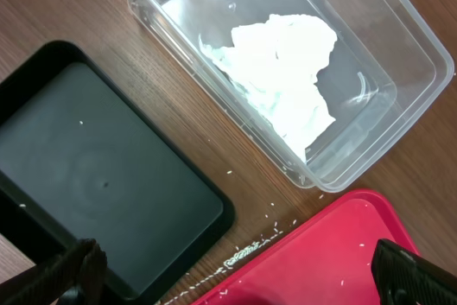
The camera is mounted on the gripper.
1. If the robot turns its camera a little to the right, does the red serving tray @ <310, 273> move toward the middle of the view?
Yes
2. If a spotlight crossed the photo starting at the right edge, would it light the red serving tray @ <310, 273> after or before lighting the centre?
Before
